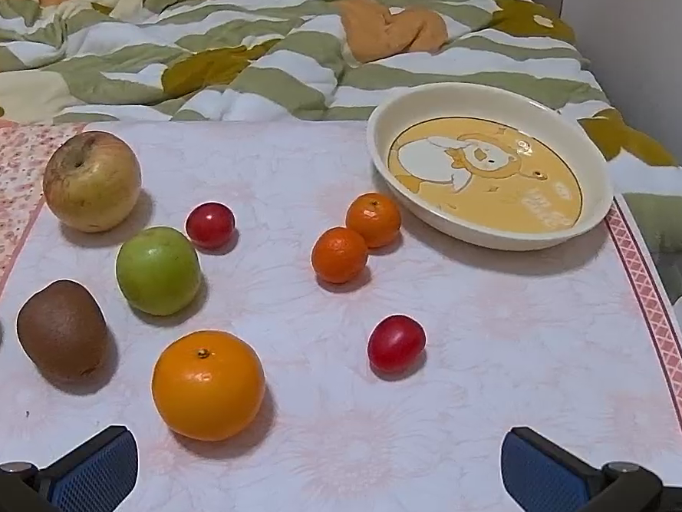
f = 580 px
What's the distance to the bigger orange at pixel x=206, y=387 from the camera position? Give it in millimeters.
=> 272mm
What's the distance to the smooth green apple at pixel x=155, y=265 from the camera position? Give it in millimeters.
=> 326mm
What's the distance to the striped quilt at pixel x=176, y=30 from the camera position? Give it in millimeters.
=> 978mm
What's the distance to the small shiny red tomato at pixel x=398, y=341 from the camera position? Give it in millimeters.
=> 320mm
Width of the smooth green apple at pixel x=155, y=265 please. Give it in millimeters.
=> 51mm
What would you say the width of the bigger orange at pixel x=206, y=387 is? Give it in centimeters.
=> 5.7cm
